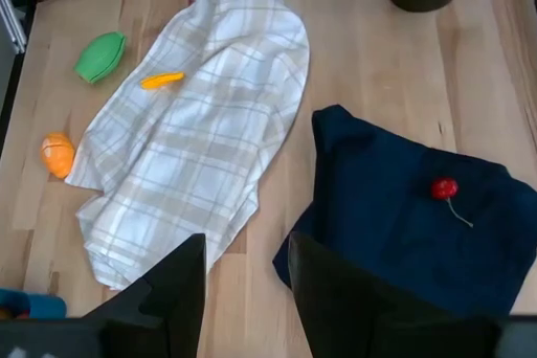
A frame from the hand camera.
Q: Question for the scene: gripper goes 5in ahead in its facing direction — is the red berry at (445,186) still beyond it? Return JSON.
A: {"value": true}
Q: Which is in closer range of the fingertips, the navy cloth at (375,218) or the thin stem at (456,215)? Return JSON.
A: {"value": "navy cloth"}
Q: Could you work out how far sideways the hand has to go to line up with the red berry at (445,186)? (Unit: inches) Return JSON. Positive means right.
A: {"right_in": 8.2}
